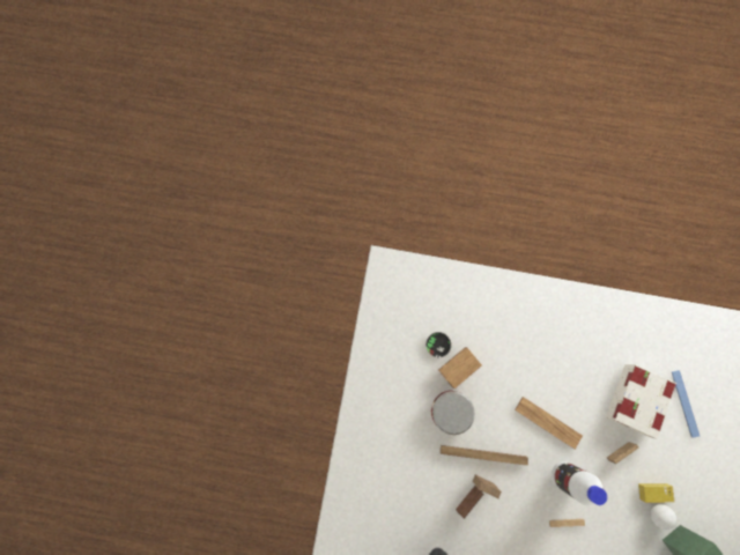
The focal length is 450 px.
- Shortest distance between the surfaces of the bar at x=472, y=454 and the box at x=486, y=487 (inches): 1.2 in
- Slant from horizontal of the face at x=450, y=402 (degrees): 0 degrees
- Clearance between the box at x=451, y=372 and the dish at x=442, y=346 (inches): 0.5 in
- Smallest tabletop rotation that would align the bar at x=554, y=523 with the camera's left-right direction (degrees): 3 degrees
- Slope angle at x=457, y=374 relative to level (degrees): 0 degrees
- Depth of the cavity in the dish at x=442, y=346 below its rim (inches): 0.3 in
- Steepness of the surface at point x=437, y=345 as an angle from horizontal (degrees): 0 degrees
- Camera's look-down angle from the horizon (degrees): 80 degrees
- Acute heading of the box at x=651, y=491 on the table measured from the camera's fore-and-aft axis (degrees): 90 degrees
